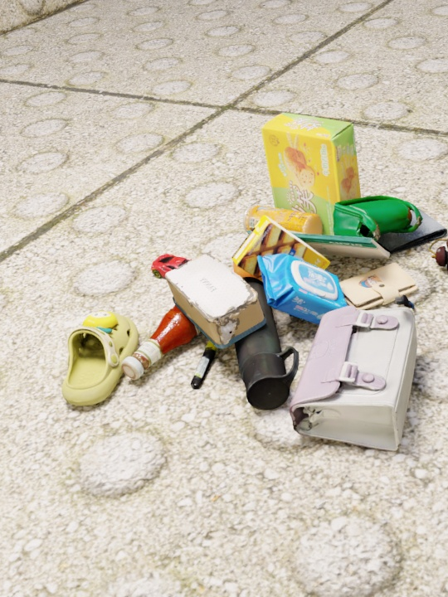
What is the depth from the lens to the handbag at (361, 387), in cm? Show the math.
Edges: (352, 306), (352, 444)
True size across the view ≈ 18.5 cm
Size in pixels = 444 - 306 = 138 px
Focal length ≈ 760 px
Depth = focal length × true size / size in pixels = 760 × 18.5 / 138 = 101.9 cm
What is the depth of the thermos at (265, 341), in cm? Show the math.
Edges: (248, 281), (282, 404)
True size across the view ≈ 18.6 cm
Size in pixels = √((282 - 248)² + (404 - 281)²) = 128 px
Depth = focal length × true size / size in pixels = 760 × 18.6 / 128 = 110.4 cm
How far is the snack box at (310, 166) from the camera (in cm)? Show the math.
Edges: (324, 117), (324, 234)
True size across the view ≈ 20.9 cm
Size in pixels = 234 - 117 = 117 px
Depth = focal length × true size / size in pixels = 760 × 20.9 / 117 = 135.8 cm
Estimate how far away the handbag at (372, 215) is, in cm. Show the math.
Edges: (333, 218), (421, 218)
True size across the view ≈ 15.1 cm
Size in pixels = 421 - 333 = 88 px
Depth = focal length × true size / size in pixels = 760 × 15.1 / 88 = 130.4 cm
